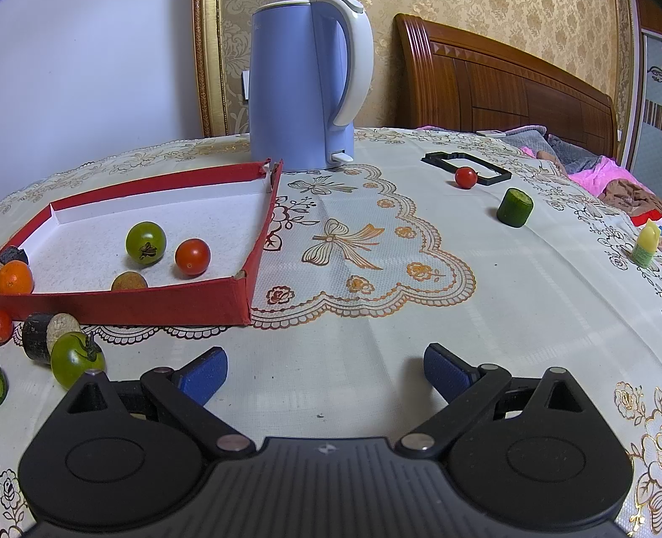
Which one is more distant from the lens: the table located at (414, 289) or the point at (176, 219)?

Out of the table located at (414, 289) and the point at (176, 219), the one further from the camera is the point at (176, 219).

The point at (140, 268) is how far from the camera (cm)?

The point at (140, 268) sits 22.3 cm from the camera.

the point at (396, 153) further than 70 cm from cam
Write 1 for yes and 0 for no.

0

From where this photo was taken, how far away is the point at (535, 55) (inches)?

In camera coordinates, the point at (535, 55) has a depth of 40.0 in.

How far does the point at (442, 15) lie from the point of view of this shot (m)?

The point at (442, 15) is at a depth of 0.836 m.

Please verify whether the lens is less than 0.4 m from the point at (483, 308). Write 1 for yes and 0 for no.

1

